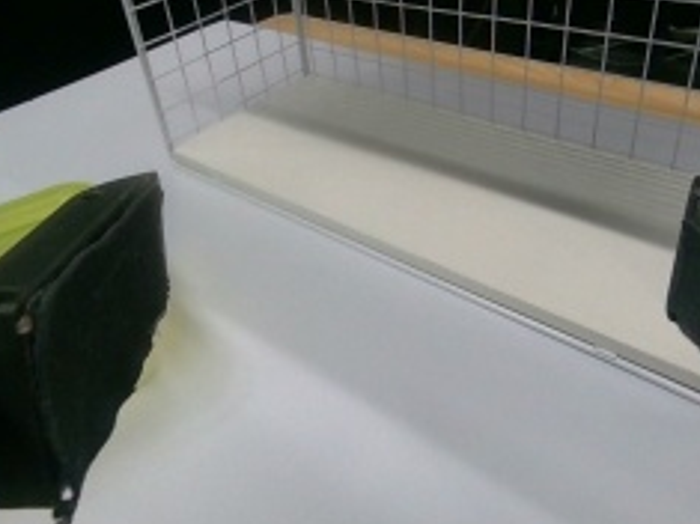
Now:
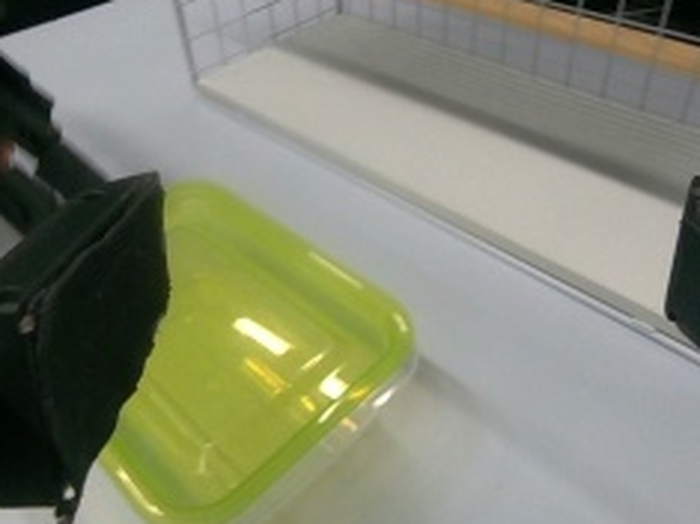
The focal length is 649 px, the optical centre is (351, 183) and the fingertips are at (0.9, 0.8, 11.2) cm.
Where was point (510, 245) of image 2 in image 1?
[475, 285]
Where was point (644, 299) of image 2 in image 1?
[608, 329]
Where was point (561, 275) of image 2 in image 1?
[529, 312]
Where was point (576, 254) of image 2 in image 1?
[541, 291]
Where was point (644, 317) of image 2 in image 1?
[610, 346]
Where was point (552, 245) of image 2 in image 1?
[518, 284]
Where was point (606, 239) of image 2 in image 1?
[568, 274]
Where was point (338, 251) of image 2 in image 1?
[314, 305]
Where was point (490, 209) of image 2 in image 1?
[456, 253]
